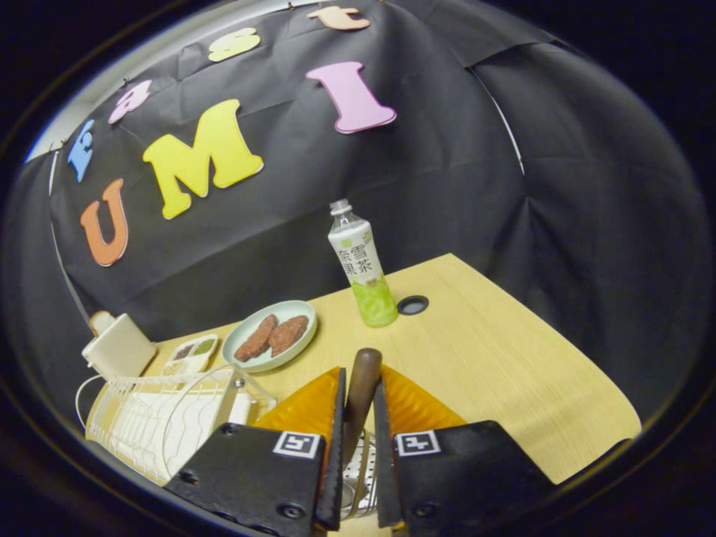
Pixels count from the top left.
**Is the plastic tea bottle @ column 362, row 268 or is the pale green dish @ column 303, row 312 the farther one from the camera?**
pale green dish

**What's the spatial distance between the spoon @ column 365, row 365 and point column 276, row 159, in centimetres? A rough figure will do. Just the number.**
59

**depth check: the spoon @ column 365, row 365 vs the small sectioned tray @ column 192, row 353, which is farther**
small sectioned tray

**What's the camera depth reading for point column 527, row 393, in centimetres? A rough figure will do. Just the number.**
16

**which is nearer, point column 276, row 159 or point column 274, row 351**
point column 274, row 351

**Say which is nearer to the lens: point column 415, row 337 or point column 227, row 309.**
point column 415, row 337

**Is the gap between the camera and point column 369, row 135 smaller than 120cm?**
yes

